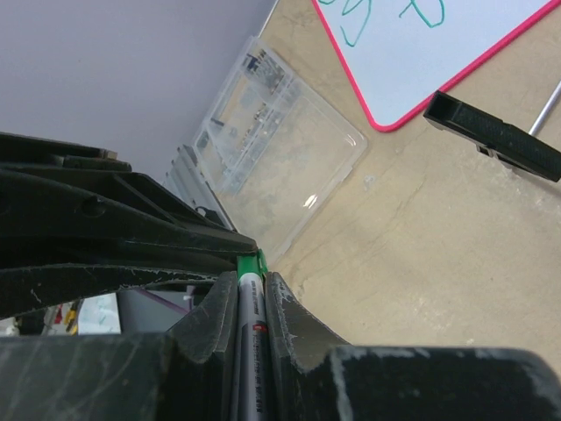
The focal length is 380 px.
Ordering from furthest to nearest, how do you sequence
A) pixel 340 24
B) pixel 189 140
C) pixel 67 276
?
1. pixel 189 140
2. pixel 340 24
3. pixel 67 276

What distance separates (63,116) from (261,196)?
368 millimetres

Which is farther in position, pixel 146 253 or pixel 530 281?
pixel 530 281

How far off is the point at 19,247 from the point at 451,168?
320 millimetres

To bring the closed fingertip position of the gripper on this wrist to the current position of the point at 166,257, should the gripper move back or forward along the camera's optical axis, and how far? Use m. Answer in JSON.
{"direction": "forward", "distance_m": 0.026}

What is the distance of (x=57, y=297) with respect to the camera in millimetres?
144

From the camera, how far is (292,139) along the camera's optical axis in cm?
49.8

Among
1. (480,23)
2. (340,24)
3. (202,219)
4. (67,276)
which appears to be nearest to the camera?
(67,276)

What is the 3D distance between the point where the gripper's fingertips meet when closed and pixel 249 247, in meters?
0.04

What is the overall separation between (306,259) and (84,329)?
805 mm

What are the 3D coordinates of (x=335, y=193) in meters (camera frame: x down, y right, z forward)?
(-0.019, 0.060, 0.430)

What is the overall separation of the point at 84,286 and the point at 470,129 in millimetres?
177

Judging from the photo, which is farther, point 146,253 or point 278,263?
point 278,263

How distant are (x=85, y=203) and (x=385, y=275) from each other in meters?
0.29

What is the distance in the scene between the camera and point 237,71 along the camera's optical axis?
2.003ft

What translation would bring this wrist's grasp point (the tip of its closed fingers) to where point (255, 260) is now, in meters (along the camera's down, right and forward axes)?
(-0.004, -0.002, 0.038)

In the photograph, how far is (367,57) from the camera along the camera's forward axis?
1.402ft

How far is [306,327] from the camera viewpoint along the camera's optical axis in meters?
0.09

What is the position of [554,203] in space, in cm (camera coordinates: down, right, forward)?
(-0.5, 19.3, 27.7)

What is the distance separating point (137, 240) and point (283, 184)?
0.35 metres

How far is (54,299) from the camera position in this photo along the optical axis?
144 mm

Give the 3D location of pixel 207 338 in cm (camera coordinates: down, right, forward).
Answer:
(2.6, -1.5, 7.7)

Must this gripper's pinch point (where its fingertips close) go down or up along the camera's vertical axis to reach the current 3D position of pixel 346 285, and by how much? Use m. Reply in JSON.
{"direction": "down", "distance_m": 0.049}

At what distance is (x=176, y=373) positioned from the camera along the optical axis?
0.03m

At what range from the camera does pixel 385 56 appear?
409 millimetres

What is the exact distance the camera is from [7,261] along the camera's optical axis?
13.3 centimetres

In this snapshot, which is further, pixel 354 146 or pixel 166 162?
pixel 166 162
